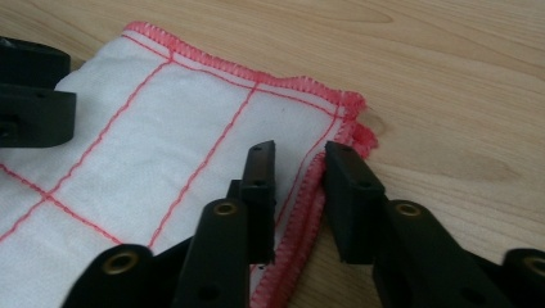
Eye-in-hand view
(1) How do the cloth at pixel [161, 128] and point [283, 227] compare, which is closer to the camera?
Solution: Point [283, 227]
(2) please estimate depth for point [252, 81]
In mm, please. A rough figure will do. Say it as you would aloud.
Solution: One hundred thirteen millimetres
(3) Quick one: depth of point [387, 112] in mm? A rough figure will do. Say it as you would aloud.
Solution: One hundred twenty-four millimetres
(4) Report the depth value at point [226, 221]. In mm, please. A rough figure will do. Say it as you would aloud.
Solution: Sixty-five millimetres
(5) How far from the camera would you say point [397, 44] is in mm? A rough figure will do. Say it as you would aloud.
Solution: One hundred thirty-eight millimetres
(6) Point [516, 22] is less than 300 millimetres from camera, true? (Y/N)
Solution: Y
(7) Straight-line distance, point [283, 227] to the cloth at pixel [161, 128] in mm? A rough figure will do. Say it as you would aloud.
Solution: Sixty-six millimetres
